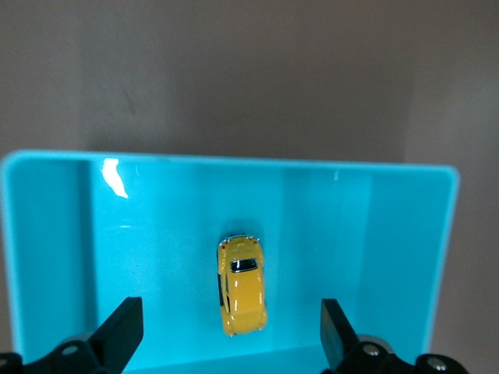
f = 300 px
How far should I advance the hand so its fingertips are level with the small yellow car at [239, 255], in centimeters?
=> 11.5 centimeters
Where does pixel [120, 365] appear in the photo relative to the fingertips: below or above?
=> below
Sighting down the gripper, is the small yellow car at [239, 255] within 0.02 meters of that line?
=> yep
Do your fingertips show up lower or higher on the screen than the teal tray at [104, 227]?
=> lower
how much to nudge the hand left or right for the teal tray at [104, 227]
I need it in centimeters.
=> left by 12.4 centimeters
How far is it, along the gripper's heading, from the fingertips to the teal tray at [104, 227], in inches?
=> 4.4 inches
